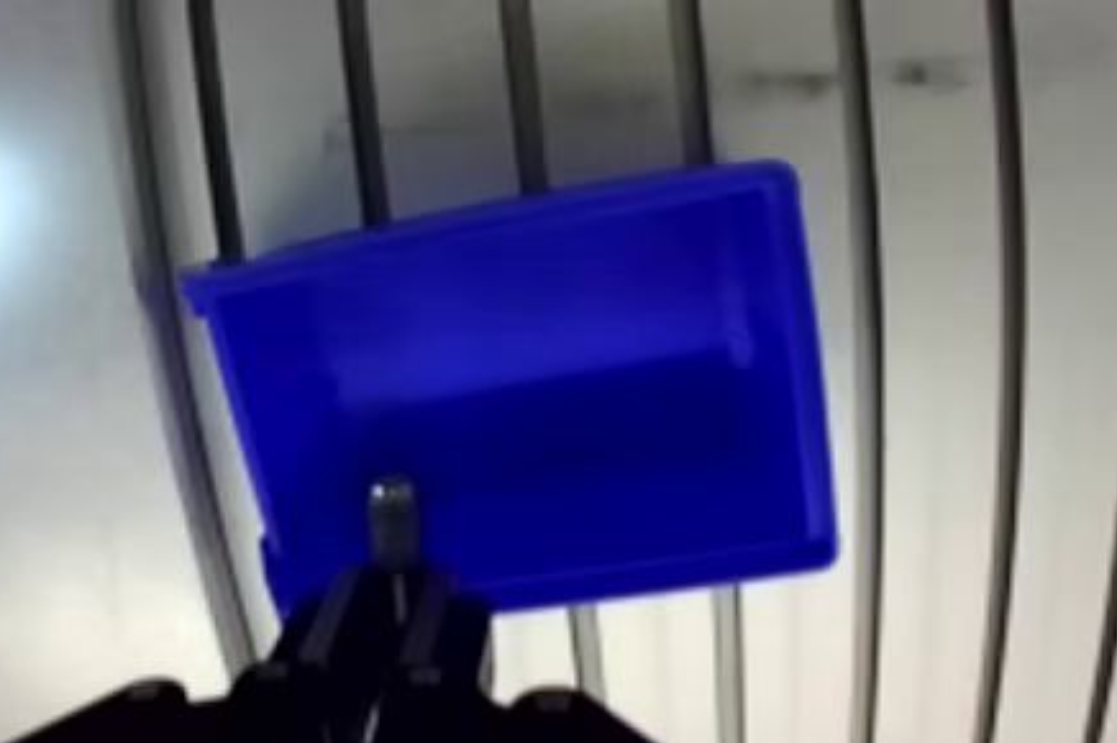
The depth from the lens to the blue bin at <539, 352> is 301mm.
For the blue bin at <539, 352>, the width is 104mm.
